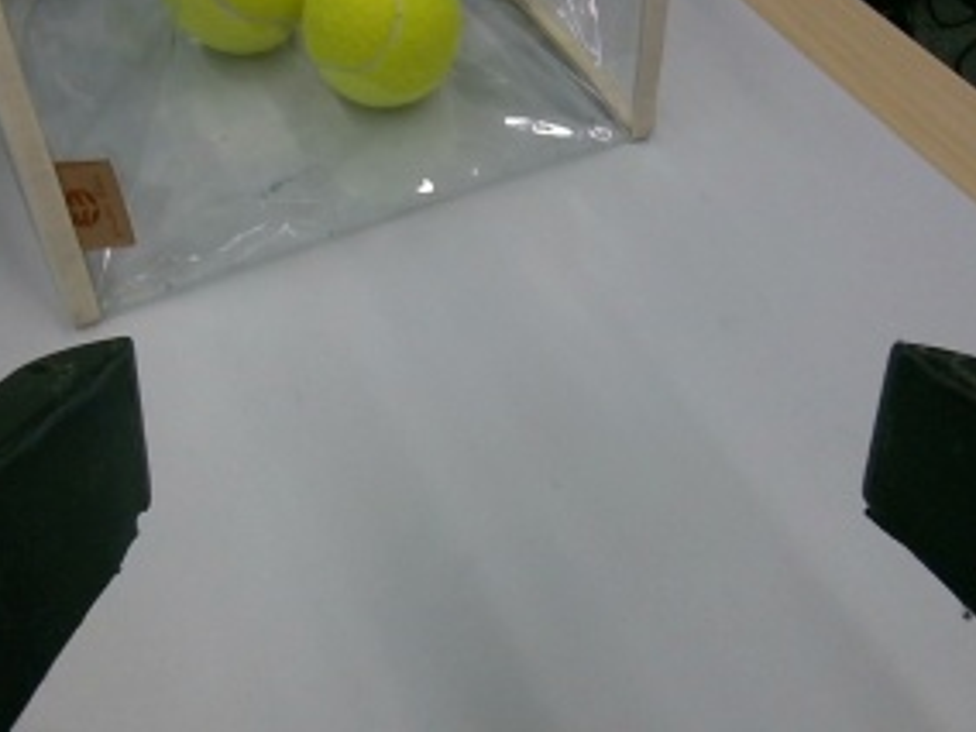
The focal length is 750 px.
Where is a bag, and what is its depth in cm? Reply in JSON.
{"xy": [231, 166], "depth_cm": 31.0}
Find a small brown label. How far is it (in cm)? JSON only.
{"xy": [94, 204], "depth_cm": 24.1}
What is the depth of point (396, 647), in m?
0.213
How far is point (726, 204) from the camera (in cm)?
31.5
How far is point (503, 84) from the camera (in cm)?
34.8
